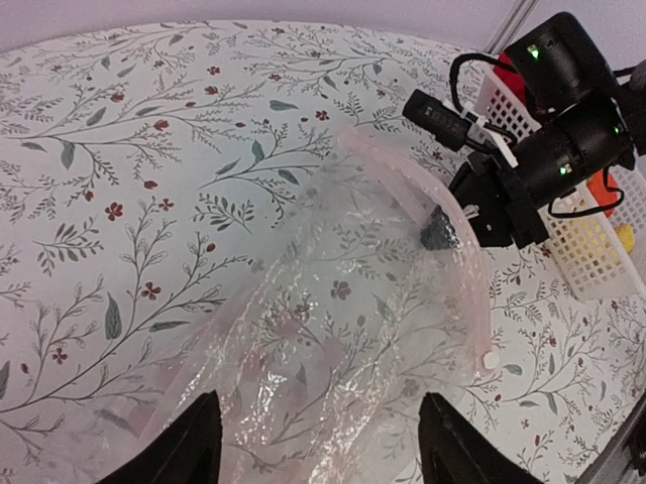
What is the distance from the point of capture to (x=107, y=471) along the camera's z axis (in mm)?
161

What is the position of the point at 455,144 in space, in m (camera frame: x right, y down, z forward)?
(0.103, -0.070, 0.240)

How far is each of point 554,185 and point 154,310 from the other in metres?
0.314

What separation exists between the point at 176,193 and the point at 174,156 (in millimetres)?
41

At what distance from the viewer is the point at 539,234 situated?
22.0cm

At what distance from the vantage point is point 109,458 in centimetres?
16.6

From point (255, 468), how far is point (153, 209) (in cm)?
21.3

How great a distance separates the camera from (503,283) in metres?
0.318

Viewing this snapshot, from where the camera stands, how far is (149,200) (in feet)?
0.867

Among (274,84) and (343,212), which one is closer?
(343,212)

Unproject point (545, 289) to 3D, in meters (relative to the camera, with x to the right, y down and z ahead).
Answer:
(0.257, 0.060, 0.332)

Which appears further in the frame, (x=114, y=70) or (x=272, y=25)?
(x=272, y=25)

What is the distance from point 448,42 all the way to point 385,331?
0.647 m

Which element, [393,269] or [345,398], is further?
[393,269]

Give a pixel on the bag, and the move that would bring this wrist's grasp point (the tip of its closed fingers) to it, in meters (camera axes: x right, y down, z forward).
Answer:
(353, 334), offset (0.026, 0.022, 0.162)

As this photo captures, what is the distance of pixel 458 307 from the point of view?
288 millimetres

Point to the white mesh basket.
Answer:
(565, 253)

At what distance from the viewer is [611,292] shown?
0.275 meters

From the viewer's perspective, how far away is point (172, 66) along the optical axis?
351 mm
